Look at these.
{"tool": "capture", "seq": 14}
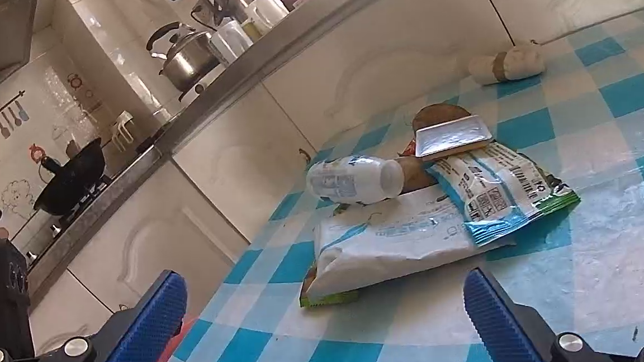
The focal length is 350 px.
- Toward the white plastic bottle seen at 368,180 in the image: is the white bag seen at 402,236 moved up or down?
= up
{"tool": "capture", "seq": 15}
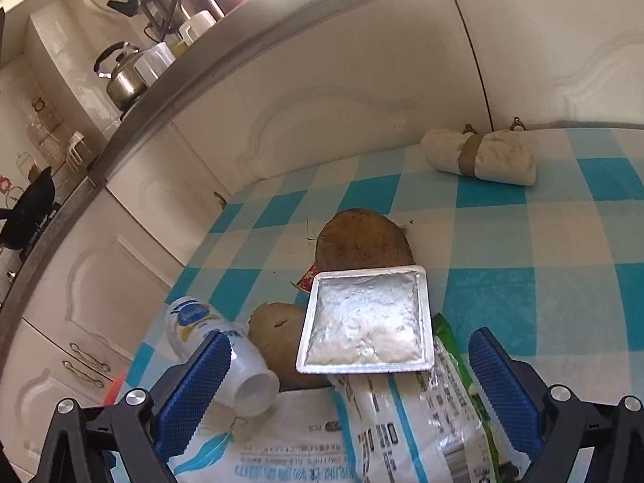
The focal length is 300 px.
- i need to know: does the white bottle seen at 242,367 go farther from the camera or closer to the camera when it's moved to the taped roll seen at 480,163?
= farther
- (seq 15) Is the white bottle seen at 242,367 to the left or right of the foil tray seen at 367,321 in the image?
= left
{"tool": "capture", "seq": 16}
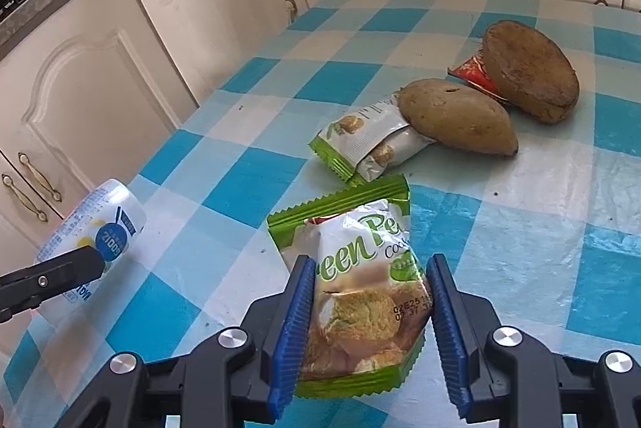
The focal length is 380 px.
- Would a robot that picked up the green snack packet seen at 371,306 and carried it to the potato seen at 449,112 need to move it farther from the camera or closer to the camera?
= farther
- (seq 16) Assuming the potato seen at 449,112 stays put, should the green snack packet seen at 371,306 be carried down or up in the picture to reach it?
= up
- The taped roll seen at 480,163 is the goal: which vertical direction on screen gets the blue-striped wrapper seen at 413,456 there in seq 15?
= up
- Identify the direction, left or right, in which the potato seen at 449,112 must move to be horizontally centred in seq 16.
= left
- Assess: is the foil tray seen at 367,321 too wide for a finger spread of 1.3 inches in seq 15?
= Yes
